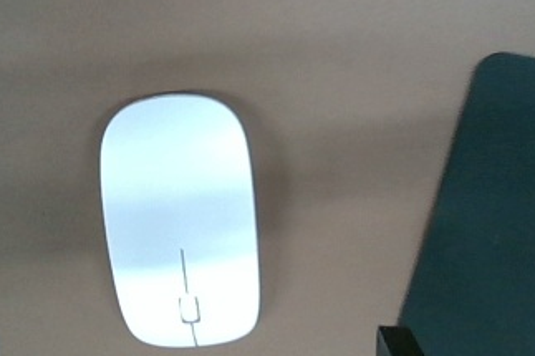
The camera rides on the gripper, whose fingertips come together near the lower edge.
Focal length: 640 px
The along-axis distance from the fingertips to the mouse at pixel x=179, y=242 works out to 8.6 cm.
